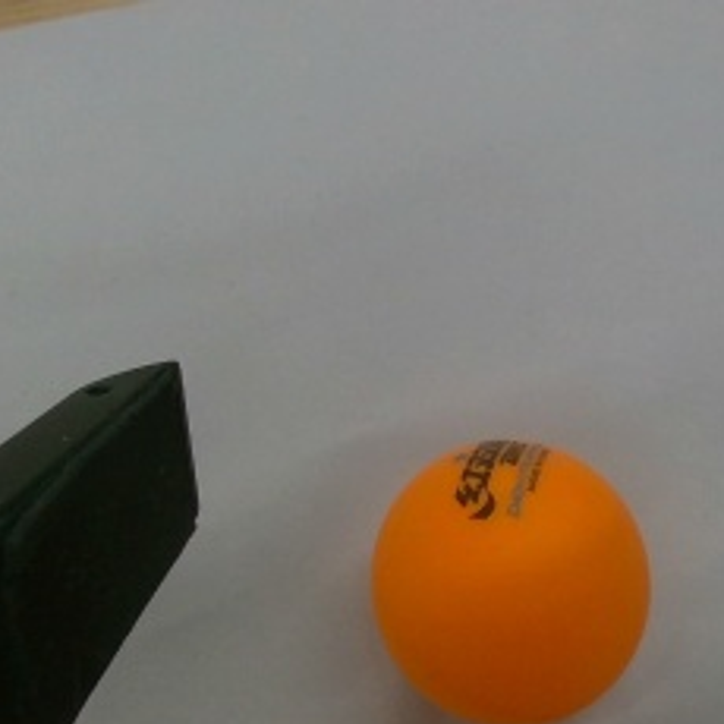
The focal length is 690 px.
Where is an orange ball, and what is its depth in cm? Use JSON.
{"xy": [511, 580], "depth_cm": 8.5}
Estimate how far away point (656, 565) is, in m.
0.125
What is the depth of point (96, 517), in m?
0.069
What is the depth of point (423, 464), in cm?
13.1
